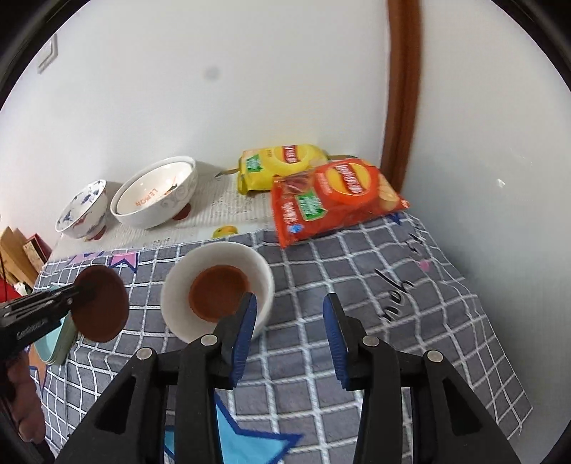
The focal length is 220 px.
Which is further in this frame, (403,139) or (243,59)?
(403,139)

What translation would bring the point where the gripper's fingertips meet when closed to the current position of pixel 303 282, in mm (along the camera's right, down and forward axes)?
(15, 10, 131)

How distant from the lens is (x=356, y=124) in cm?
44.2

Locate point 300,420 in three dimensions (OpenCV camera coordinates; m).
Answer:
(0.010, 0.170, 0.160)

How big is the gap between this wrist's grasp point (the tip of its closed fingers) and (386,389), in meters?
0.085

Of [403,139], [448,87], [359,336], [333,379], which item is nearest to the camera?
[359,336]

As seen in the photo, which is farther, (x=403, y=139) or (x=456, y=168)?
(x=403, y=139)

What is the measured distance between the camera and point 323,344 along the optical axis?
0.198 meters

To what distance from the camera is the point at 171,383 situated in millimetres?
61

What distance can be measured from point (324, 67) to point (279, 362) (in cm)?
50.4

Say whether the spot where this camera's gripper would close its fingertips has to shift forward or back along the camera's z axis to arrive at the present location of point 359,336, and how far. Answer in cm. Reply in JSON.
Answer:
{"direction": "back", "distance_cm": 5.2}

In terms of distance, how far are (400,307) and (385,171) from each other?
16.21 inches

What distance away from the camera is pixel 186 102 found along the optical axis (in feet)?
1.141

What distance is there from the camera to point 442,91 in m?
0.262

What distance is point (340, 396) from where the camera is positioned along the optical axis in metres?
0.173

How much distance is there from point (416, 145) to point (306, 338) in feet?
1.517

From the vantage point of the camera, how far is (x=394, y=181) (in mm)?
511

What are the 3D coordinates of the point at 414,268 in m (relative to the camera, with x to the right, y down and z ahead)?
(0.161, 0.033, 0.252)

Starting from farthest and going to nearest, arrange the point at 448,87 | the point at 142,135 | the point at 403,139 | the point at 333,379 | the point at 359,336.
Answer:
the point at 403,139, the point at 142,135, the point at 448,87, the point at 333,379, the point at 359,336

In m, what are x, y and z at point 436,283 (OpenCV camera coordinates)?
(0.183, 0.051, 0.227)

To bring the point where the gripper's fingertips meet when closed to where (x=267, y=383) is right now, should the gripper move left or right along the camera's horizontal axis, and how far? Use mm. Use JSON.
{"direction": "left", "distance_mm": 23}

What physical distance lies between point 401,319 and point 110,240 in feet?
1.745

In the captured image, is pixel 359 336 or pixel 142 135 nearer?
pixel 359 336

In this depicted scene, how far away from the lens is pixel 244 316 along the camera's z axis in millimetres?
92

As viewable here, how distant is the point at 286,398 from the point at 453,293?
0.232m

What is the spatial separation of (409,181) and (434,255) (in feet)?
0.886

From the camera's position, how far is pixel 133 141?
0.371m
